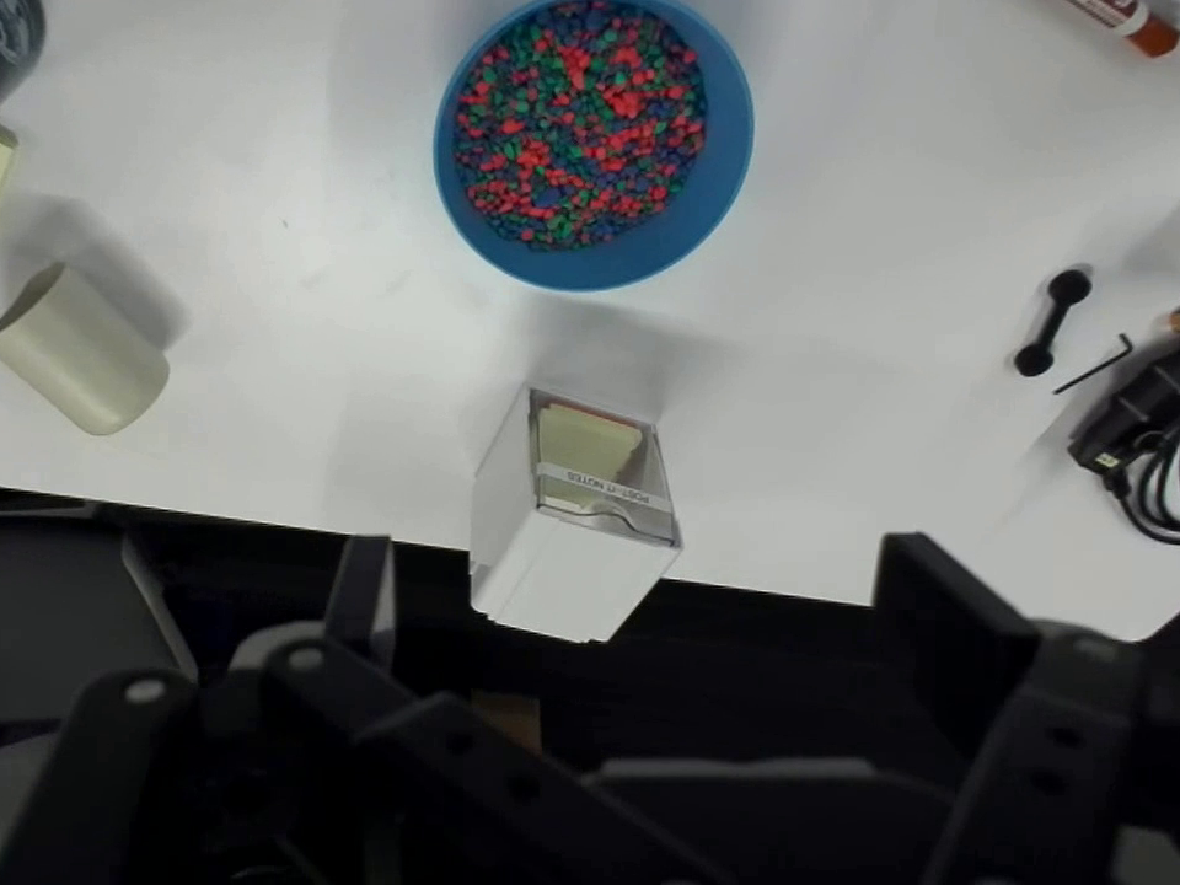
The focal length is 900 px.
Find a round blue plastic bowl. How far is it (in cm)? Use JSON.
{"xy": [586, 267], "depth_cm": 57.9}
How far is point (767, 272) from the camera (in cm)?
61.6
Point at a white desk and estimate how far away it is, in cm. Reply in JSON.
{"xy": [291, 369], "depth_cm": 68.3}
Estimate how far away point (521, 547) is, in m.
0.611
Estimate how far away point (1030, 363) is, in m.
0.650
